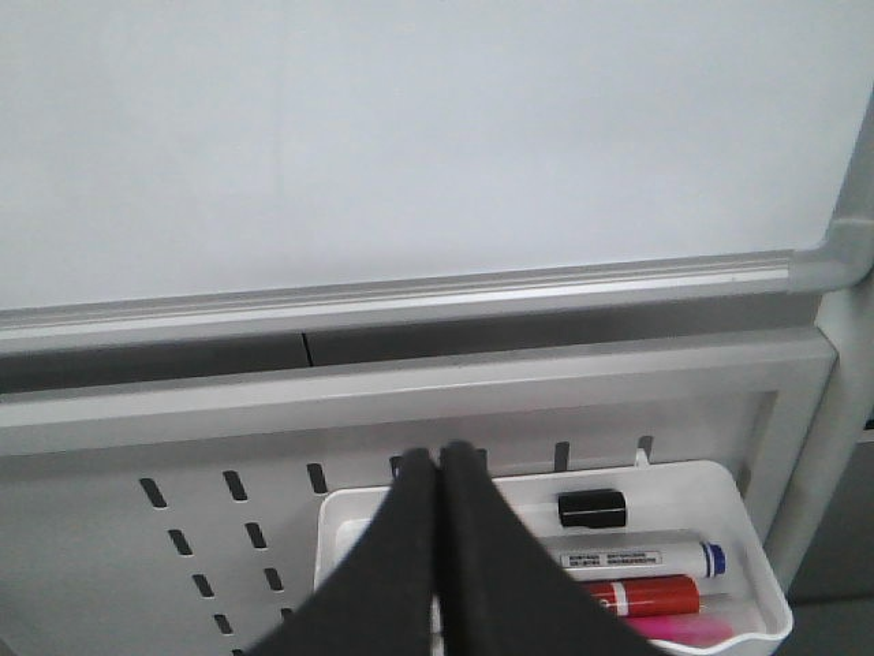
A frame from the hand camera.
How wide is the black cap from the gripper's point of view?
1.9 centimeters
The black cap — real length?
3.3 centimeters
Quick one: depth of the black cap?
33.4 centimeters
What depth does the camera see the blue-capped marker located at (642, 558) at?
32.3 centimeters
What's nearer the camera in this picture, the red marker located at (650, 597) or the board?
the board
